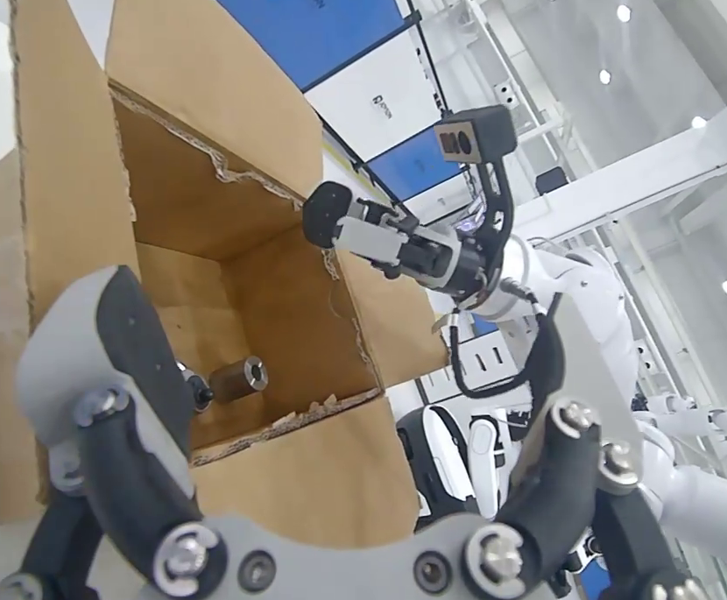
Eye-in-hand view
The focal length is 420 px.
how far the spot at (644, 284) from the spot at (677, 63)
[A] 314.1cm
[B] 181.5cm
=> A
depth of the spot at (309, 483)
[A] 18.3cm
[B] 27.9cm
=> B
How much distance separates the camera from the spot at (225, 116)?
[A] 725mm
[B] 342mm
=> B
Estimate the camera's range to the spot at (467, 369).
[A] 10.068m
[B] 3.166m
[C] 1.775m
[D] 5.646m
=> B
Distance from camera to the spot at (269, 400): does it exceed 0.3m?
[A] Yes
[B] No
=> A
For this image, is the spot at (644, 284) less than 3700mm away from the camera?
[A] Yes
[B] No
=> B
